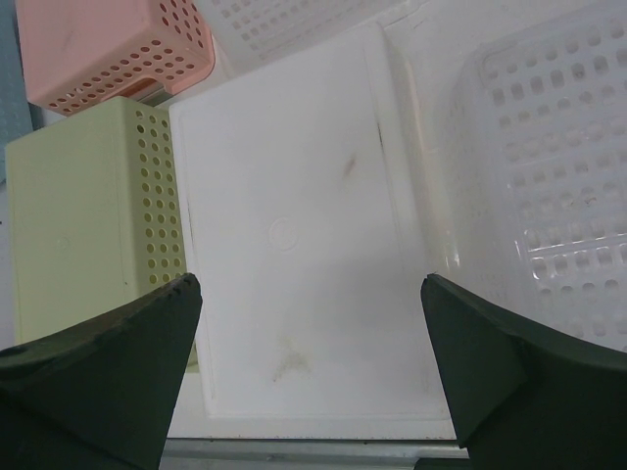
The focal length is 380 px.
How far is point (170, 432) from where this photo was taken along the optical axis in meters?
0.421

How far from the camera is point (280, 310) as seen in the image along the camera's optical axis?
0.279m

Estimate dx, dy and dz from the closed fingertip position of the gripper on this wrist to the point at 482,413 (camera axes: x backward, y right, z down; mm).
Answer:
(52, 45, 28)

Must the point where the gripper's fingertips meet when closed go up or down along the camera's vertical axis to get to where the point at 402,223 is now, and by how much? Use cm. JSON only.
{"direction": "up", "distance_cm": 2.7}

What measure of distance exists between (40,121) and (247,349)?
0.492 metres

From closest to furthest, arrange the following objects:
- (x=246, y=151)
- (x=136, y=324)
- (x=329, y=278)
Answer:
(x=136, y=324), (x=329, y=278), (x=246, y=151)

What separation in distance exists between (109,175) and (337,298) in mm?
252

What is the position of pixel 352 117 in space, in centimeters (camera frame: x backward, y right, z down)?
(-26.4, 2.6, -8.3)

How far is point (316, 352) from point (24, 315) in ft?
1.121

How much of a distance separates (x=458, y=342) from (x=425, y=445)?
249mm

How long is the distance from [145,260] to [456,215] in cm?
27.6

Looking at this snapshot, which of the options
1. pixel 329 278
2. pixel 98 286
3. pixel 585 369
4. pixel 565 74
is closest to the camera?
pixel 585 369

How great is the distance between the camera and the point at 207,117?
1.029 feet

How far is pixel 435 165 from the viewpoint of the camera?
1.030 ft

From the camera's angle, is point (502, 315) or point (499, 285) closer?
point (502, 315)

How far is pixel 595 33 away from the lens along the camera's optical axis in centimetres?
19.2

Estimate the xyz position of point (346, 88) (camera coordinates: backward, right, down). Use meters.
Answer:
(-0.267, 0.022, -0.105)

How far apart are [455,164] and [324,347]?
0.177m

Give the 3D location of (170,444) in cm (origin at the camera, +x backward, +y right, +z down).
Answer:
(-42.3, -16.1, 23.1)

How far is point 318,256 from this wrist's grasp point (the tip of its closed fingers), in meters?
0.120

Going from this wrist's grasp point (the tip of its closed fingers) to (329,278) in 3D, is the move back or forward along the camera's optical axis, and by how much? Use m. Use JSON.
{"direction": "forward", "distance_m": 0.116}

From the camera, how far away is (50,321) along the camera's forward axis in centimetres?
38.5

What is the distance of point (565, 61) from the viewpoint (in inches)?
7.94

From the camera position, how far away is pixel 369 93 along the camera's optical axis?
261mm

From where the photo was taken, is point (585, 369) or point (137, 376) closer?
point (585, 369)

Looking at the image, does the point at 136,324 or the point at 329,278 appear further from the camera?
the point at 329,278

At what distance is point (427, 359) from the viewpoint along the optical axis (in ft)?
0.783
